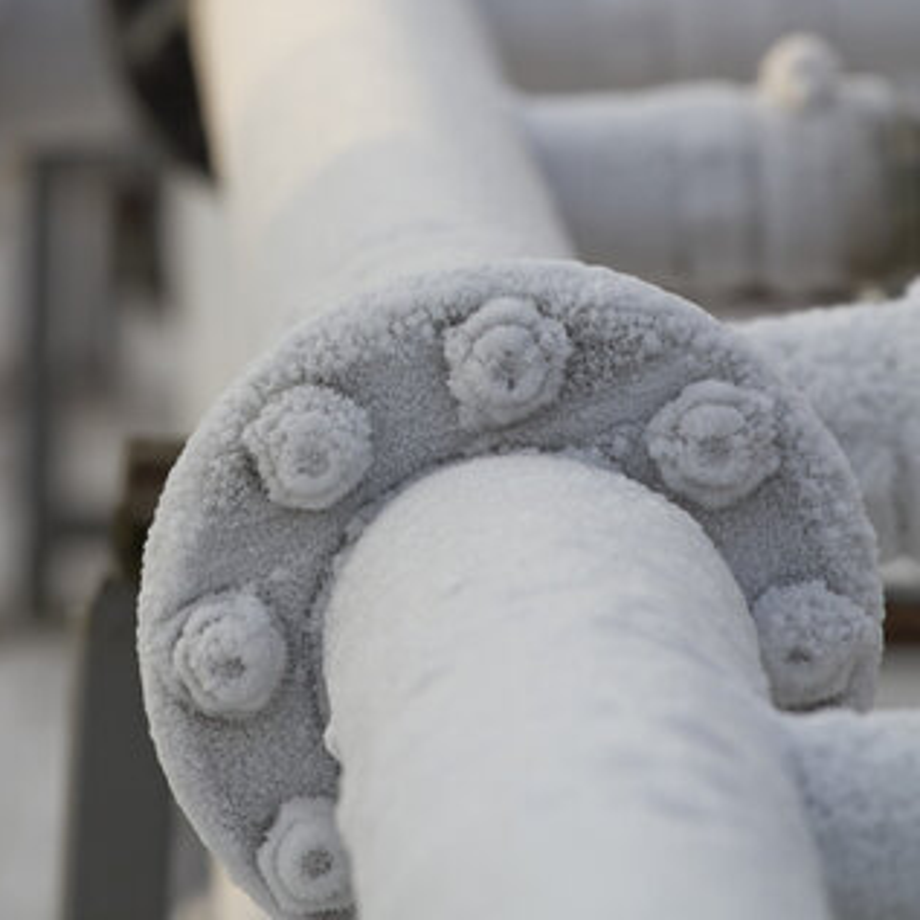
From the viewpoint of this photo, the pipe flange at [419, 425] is 148 cm away.
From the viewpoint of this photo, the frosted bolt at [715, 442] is 148 cm away.
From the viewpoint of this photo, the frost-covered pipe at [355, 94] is 186 cm away.
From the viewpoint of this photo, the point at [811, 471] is 149 cm away.
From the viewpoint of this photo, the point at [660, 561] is 140 cm away.
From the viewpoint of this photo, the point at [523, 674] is 133 cm away.
